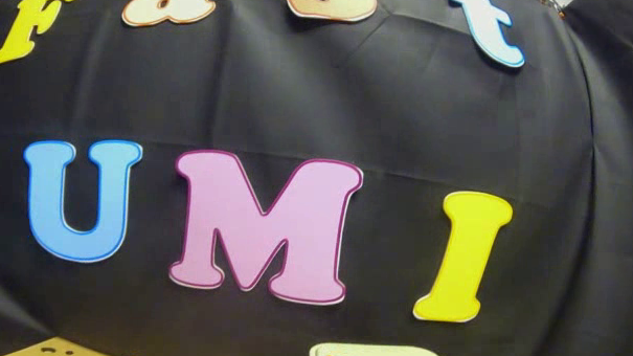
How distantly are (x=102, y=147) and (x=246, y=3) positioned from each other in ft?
1.520

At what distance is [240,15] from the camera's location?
2.044 ft

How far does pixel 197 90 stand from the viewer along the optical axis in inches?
23.83

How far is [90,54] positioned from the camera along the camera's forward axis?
585 millimetres

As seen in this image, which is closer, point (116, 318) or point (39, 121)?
point (39, 121)

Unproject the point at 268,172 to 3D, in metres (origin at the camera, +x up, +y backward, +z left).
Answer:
(0.012, -0.602, 0.086)

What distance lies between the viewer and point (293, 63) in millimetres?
622

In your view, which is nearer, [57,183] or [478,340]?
[57,183]

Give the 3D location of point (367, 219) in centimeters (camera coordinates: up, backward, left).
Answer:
(-8.2, -61.0, -9.5)

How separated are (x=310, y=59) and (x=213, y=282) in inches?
20.74

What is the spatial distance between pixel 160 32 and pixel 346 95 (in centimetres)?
41.3

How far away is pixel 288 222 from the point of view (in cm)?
60.1

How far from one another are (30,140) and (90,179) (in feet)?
0.697

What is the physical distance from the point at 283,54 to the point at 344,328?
61.9 cm

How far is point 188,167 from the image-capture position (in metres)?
0.594

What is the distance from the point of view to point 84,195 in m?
0.577

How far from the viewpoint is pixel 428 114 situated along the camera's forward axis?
0.620 meters

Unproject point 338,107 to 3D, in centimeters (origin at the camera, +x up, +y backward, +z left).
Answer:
(14.8, -61.8, -4.5)

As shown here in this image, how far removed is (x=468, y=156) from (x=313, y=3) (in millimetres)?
461

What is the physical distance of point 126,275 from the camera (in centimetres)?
60.2
